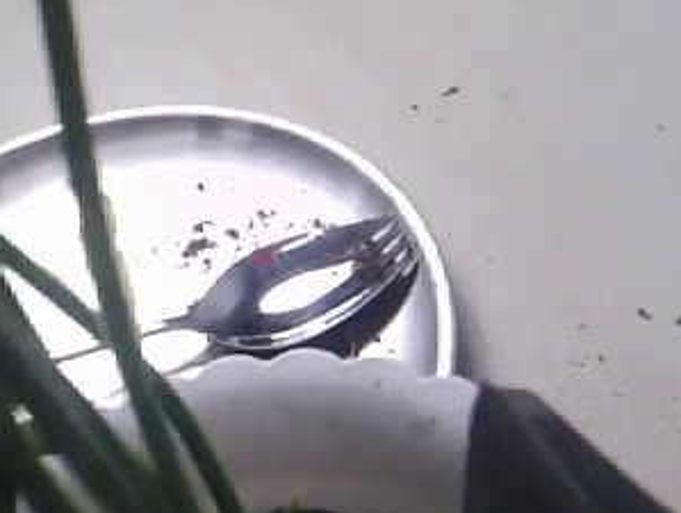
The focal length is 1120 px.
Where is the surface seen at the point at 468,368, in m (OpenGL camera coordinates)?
(0.033, -0.029, -0.303)

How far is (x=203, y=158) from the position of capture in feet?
1.211

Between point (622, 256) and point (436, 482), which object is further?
point (622, 256)

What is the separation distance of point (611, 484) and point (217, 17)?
0.368 meters

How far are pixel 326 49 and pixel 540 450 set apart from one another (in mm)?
325

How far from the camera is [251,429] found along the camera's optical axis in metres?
0.203

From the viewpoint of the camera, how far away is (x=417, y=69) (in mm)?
396

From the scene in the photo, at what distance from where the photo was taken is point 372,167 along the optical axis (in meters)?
0.344

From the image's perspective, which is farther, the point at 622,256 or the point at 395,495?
the point at 622,256

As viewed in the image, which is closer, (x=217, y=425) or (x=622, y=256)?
(x=217, y=425)

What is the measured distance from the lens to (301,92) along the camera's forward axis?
0.397m

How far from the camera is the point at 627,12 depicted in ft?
1.314

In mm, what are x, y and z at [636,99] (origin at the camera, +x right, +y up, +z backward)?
(95, 51, -368)

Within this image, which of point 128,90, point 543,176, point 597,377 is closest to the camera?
point 597,377

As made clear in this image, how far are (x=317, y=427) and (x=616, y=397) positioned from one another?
116 millimetres

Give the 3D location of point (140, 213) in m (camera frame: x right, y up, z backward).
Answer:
(-0.065, 0.014, -0.359)

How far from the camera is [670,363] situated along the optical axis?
0.295 metres

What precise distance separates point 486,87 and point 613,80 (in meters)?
0.041

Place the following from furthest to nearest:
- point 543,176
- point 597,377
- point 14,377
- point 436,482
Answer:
point 543,176
point 597,377
point 436,482
point 14,377

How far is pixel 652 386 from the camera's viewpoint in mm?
291

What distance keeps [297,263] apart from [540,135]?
95mm

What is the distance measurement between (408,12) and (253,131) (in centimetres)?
9.2

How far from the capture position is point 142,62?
42.5 cm
